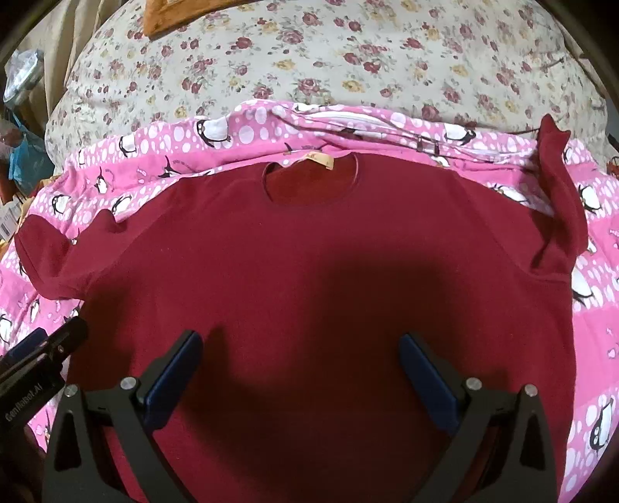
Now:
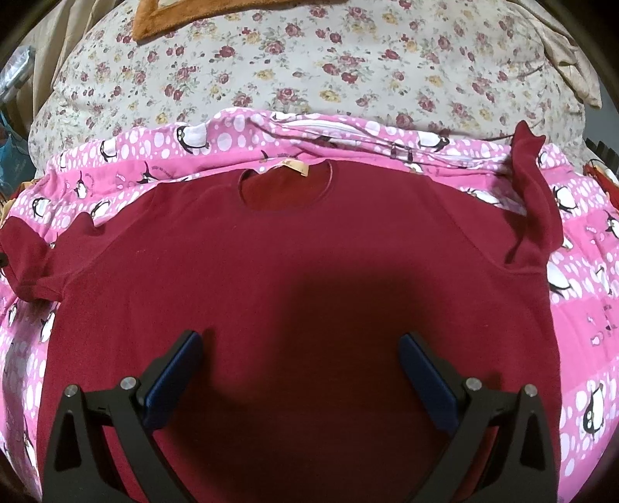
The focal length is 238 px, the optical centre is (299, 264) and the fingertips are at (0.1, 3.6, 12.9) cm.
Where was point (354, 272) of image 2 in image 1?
[381, 271]
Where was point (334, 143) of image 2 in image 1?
[359, 135]
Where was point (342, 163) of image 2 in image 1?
[368, 156]
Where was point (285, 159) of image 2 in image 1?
[310, 152]
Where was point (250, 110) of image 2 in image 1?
[271, 102]
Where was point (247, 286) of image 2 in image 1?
[274, 284]
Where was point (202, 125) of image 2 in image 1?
[222, 119]
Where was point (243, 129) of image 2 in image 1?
[265, 122]
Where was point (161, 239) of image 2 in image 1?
[185, 235]
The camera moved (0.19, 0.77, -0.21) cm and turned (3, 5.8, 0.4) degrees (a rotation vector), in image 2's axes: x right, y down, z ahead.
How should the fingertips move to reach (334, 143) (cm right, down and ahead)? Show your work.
In image 1: (359, 135)
Lens distortion: too large to triangulate
Depth by eye ≈ 25.5 cm
Right of the camera ≈ 4.2 cm
Down from the camera ≈ -14.4 cm
From the fingertips = (right, down, depth) − fingertips = (4.2, -14.4, 25.5) − (0.1, 3.6, 12.9) = (4.1, -18.0, 12.6) cm
Is that point where the fingertips would close? no
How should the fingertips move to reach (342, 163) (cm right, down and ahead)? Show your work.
In image 1: (368, 156)
Lens distortion: too large to triangulate
Depth by eye ≈ 24.5 cm
Right of the camera ≈ 4.8 cm
Down from the camera ≈ -11.2 cm
From the fingertips = (right, down, depth) − fingertips = (4.8, -11.2, 24.5) − (0.1, 3.6, 12.9) = (4.7, -14.8, 11.6) cm
Is that point where the fingertips would close? no
